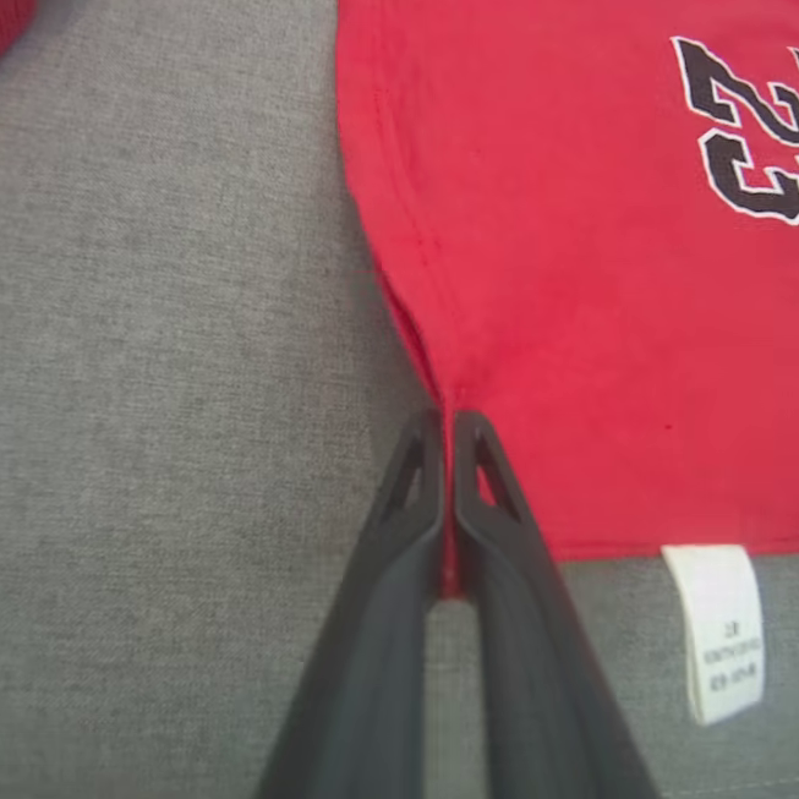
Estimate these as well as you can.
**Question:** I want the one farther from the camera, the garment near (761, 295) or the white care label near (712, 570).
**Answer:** garment

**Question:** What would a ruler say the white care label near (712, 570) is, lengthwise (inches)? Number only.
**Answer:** 1.9

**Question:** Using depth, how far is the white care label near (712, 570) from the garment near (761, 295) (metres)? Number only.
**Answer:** 0.103

